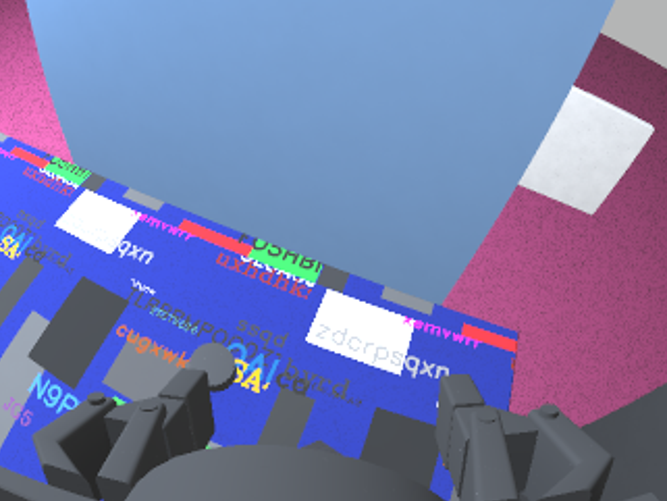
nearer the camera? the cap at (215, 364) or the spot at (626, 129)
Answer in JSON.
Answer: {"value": "cap at (215, 364)"}
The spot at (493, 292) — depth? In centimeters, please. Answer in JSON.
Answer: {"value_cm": 128.1}
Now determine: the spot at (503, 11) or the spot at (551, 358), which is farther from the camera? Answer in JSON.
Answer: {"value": "spot at (551, 358)"}
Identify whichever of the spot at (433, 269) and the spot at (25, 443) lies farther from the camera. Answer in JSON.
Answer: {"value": "spot at (433, 269)"}
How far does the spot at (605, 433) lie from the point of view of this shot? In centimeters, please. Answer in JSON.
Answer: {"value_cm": 49.4}
